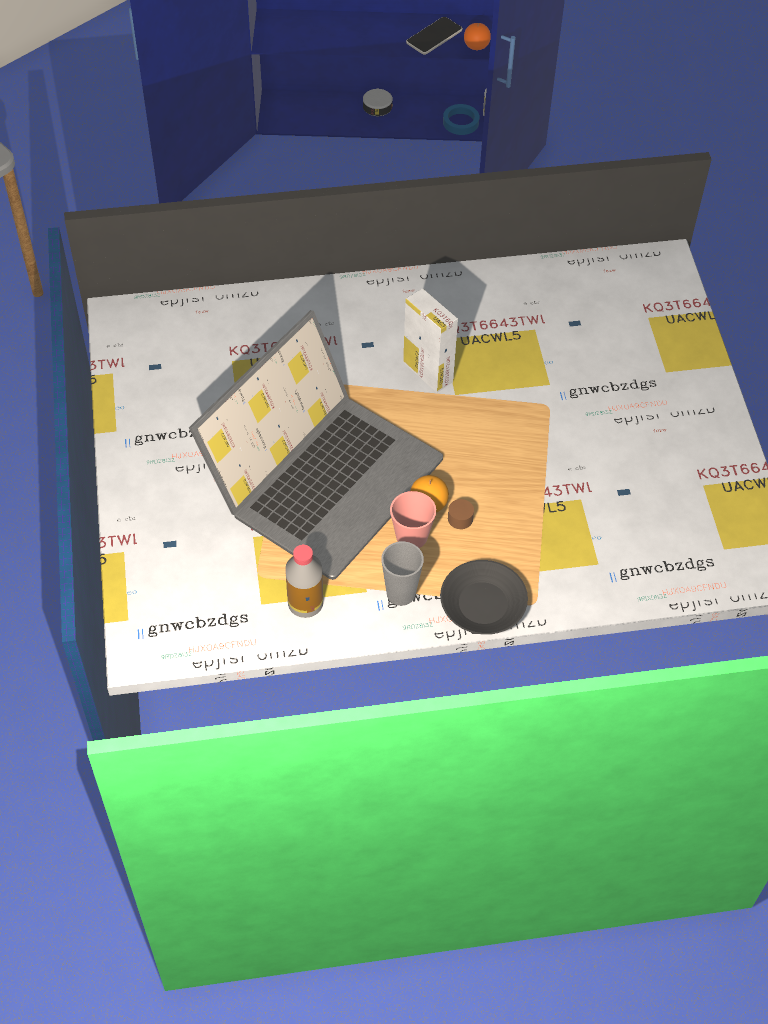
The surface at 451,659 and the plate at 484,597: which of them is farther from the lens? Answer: surface at 451,659
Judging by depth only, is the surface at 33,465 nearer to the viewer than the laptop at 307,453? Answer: no
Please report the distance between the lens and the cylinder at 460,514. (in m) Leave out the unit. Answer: 2.6
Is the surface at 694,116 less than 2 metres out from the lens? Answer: no
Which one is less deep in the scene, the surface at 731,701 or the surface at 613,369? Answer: surface at 731,701
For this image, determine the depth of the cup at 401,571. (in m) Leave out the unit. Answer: 2.5
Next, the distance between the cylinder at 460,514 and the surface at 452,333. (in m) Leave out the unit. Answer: 0.3
